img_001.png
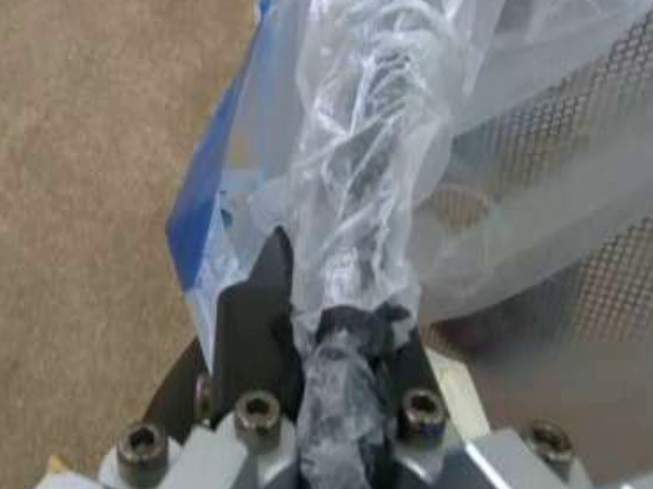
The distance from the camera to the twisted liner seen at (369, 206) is five inches.
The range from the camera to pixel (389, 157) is five inches.
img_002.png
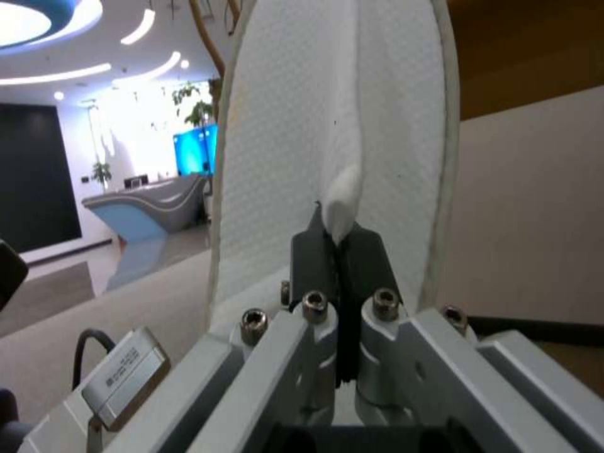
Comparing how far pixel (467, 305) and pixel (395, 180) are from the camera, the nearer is pixel (395, 180).
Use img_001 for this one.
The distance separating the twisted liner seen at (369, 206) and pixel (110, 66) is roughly twenty-four inches.
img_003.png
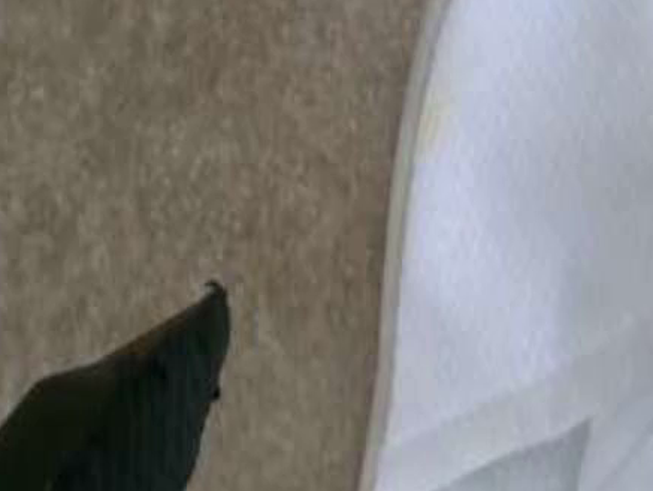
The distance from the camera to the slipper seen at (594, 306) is seven inches.
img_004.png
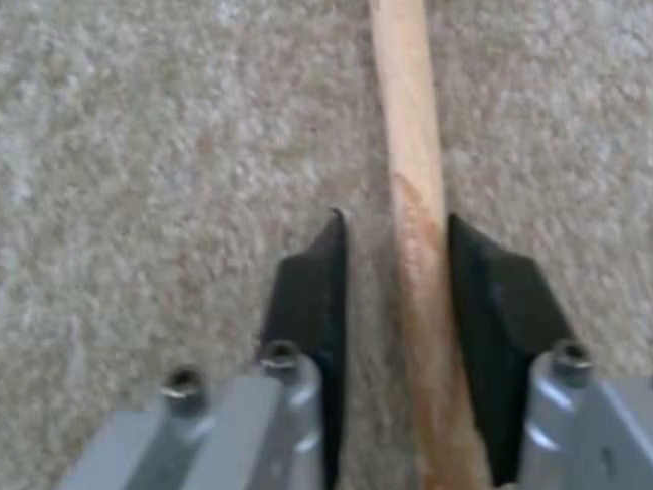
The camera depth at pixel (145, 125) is five inches.
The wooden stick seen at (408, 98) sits five inches from the camera.
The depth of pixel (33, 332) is four inches.
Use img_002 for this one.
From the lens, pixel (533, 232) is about thirty-seven inches away.
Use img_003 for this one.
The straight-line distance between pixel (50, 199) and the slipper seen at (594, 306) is seven inches.
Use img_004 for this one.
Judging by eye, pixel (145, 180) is five inches from the camera.
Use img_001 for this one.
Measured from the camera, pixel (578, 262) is nine inches away.
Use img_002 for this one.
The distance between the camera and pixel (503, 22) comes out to twenty-seven inches.
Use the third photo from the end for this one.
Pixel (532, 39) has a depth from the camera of twenty-six inches.
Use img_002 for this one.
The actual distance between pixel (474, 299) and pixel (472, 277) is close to two inches.
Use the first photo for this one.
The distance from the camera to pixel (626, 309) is nine inches.
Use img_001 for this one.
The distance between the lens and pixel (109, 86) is twenty-five inches.
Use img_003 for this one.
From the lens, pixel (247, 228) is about nine inches away.
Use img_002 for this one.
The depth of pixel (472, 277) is forty-one inches.
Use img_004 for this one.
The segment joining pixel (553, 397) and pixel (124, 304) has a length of four inches.
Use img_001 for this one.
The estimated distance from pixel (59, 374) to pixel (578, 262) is fifteen inches.
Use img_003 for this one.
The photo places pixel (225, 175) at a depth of nine inches.
